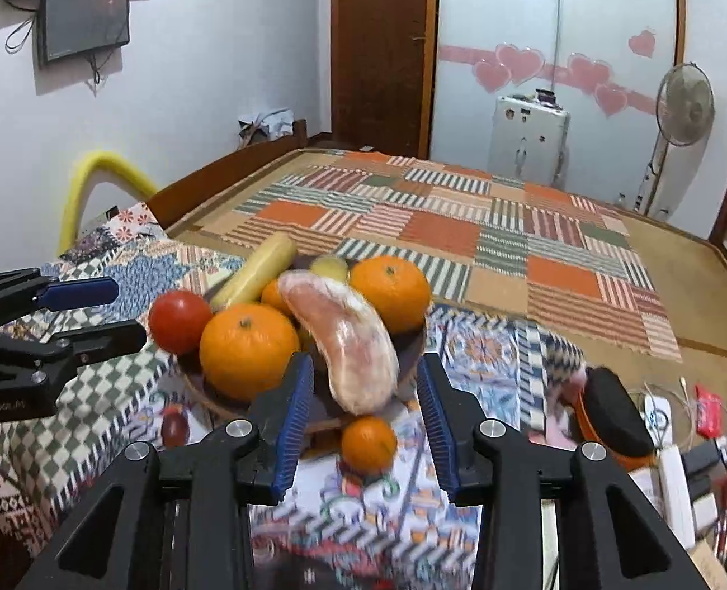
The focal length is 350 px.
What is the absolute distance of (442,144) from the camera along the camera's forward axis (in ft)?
6.368

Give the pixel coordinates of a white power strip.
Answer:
(677,474)

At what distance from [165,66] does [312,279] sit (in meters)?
1.621

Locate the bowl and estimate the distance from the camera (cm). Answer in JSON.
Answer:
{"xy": [216, 396], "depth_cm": 20.8}

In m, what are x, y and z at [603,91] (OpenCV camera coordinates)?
(1.350, -1.115, 1.329)

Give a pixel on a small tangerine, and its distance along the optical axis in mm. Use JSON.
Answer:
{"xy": [369, 443], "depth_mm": 182}

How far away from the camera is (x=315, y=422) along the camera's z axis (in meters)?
0.196

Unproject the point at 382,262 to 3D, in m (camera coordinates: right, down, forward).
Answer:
(0.014, -0.023, 0.250)

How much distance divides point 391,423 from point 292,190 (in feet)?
3.009

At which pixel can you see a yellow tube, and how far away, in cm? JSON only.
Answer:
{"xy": [100, 159], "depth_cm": 98.8}

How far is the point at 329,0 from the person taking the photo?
2.005 m

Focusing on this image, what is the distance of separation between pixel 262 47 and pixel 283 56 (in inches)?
10.42

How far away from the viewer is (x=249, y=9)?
1444 mm

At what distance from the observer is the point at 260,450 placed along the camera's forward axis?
7.4cm

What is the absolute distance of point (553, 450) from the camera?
0.071 meters

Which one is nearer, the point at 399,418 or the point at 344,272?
the point at 399,418

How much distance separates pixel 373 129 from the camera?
2.614 m

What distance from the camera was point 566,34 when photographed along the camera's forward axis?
4.051 feet

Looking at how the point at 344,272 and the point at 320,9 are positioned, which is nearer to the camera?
the point at 344,272

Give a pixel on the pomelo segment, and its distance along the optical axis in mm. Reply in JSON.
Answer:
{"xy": [350, 351], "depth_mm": 206}

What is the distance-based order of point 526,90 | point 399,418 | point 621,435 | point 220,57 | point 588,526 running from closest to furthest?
point 588,526, point 399,418, point 621,435, point 220,57, point 526,90

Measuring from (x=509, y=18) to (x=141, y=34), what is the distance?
1.860 m
